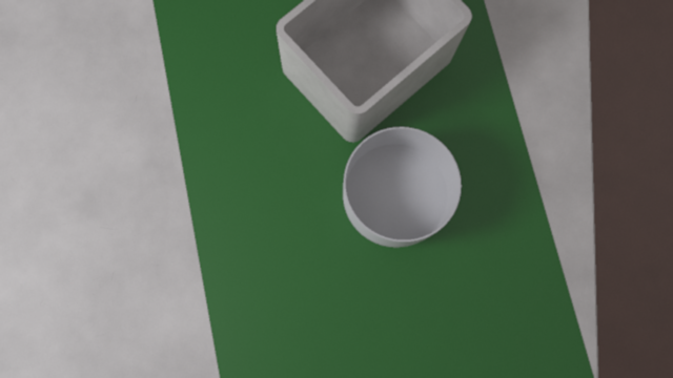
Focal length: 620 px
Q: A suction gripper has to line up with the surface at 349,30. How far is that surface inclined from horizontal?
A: 0°
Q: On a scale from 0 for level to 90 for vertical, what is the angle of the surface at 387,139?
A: 88°
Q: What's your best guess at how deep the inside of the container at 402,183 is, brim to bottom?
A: 4.3 cm
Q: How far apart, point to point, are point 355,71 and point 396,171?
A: 9.6 cm
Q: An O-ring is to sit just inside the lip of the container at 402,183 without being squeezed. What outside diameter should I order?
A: 8.9 cm
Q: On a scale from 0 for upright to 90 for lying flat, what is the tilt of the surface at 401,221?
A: 90°
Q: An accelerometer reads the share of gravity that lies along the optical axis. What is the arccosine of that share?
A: 12°
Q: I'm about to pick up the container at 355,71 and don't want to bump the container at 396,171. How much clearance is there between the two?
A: 1.2 cm
